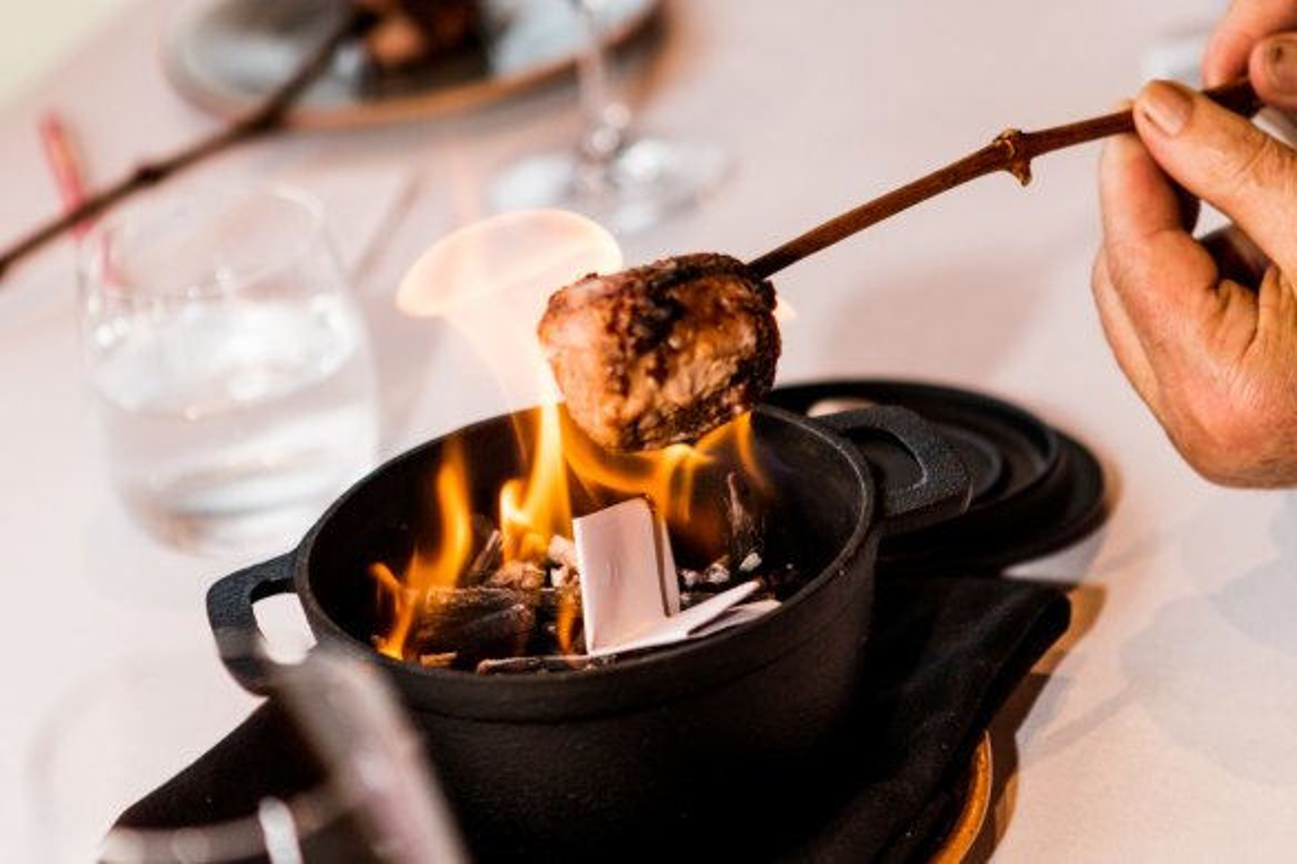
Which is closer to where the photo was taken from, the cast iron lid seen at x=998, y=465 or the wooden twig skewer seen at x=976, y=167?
the wooden twig skewer
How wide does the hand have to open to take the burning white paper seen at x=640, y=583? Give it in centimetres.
4.3 cm
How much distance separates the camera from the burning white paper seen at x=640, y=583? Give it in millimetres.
666 mm
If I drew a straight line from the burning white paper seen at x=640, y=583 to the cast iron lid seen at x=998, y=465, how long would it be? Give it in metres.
0.160 m
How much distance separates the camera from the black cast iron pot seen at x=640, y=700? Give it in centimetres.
59.4 cm
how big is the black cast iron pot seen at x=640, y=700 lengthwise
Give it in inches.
7.0 in
